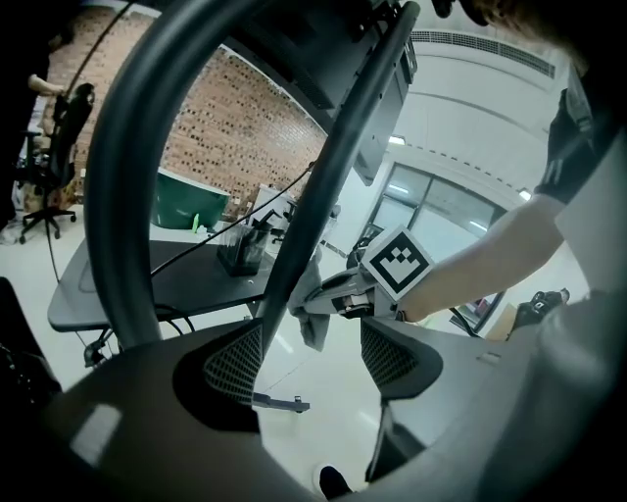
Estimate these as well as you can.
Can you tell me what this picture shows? A fisheye view past a gripper's two jaws shows thick dark tubes, a dark table, a brick-patterned wall and a person's arm beside a device with a black-and-white square marker.
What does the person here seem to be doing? Handling a hand-held gripper device
I'm trying to tell which is farther from the camera, the slanted black metal tube @ column 324, row 197 or point column 390, row 244. The slanted black metal tube @ column 324, row 197.
does point column 320, row 198 sit further than 0.35 metres away from the lens
Answer yes or no. No.
